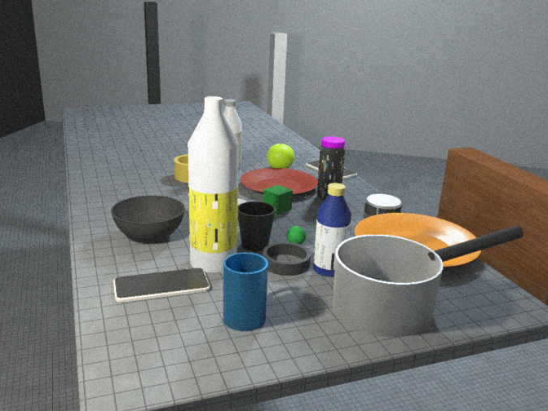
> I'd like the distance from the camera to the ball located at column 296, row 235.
Around 1.118 m
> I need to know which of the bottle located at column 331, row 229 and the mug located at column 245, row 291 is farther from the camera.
The bottle
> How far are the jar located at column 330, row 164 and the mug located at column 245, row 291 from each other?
Around 0.581 m
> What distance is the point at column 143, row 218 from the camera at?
Around 1.193 m
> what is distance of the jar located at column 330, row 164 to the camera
Around 1.338 m
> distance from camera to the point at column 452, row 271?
Around 1.065 m
